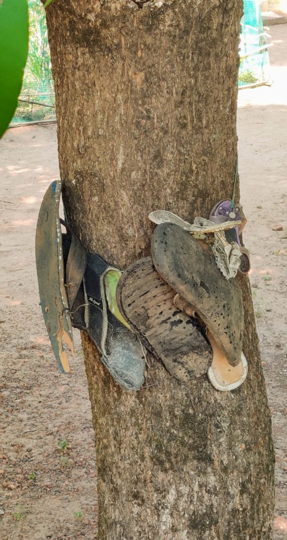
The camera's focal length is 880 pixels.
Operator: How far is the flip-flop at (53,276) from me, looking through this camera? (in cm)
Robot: I'd estimate 117.7 cm.
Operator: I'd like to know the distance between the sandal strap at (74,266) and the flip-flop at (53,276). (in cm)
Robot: Close to 3.4 cm.
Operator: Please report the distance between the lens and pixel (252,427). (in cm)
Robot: About 121.9 cm from the camera.
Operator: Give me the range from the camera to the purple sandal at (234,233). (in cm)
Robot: Somewhere near 120.6 cm.
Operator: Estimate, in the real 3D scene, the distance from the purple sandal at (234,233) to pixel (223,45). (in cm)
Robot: Roughly 25.2 cm.
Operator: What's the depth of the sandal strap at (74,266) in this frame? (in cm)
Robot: The sandal strap at (74,266) sits about 116.4 cm away.
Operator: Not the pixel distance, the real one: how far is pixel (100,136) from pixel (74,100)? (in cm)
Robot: Straight line: 6.1 cm.
